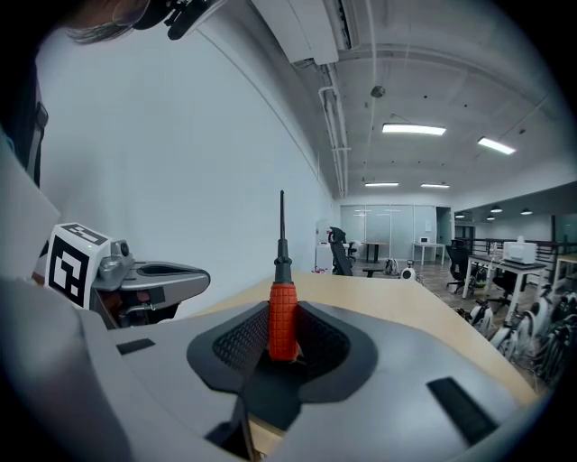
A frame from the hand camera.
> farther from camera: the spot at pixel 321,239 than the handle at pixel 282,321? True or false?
True
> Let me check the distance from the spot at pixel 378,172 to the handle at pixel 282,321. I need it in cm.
535.8
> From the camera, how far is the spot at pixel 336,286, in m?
0.737
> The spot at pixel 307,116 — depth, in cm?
193.8
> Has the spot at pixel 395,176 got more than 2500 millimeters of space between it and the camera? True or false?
True
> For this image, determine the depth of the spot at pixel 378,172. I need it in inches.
155.4
